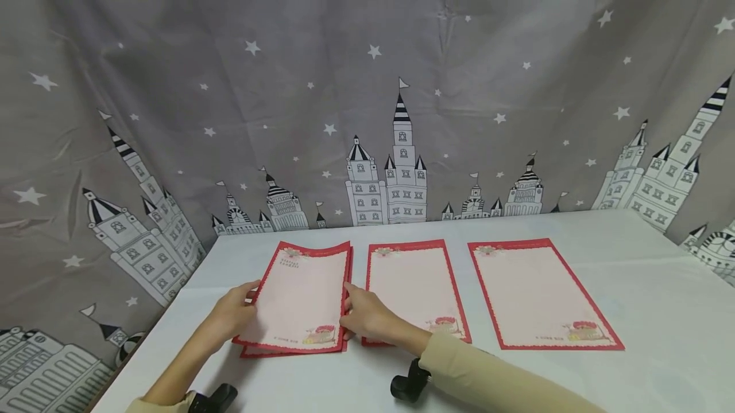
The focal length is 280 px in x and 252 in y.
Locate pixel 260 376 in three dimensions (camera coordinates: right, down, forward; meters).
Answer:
(-0.176, 0.281, 0.411)

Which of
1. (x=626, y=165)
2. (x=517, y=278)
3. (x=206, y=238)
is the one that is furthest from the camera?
(x=206, y=238)

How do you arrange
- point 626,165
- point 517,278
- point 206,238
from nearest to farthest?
point 517,278 → point 626,165 → point 206,238

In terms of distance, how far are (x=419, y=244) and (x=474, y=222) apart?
15.7 centimetres

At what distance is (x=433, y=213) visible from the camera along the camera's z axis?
677 mm

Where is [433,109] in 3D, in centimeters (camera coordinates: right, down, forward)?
(10.3, -20.8, 53.0)

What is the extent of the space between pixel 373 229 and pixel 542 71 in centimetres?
48.2

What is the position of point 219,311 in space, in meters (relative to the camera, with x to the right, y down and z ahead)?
(-0.216, 0.157, 0.373)

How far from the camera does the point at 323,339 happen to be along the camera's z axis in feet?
1.472

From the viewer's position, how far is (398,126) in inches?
22.30

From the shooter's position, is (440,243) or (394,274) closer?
(394,274)

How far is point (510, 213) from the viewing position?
2.231 feet

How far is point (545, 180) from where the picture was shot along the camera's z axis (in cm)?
62.8

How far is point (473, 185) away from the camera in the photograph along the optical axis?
612 mm

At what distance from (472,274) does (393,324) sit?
23.6 cm

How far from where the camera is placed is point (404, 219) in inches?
27.51

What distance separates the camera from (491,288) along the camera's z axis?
50.2cm

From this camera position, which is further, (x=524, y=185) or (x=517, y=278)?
(x=524, y=185)

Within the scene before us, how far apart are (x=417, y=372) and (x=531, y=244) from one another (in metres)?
0.390

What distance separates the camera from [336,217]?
27.63 inches

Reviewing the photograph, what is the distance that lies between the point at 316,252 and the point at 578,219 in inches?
23.57

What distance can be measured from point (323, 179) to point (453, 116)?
0.317 meters
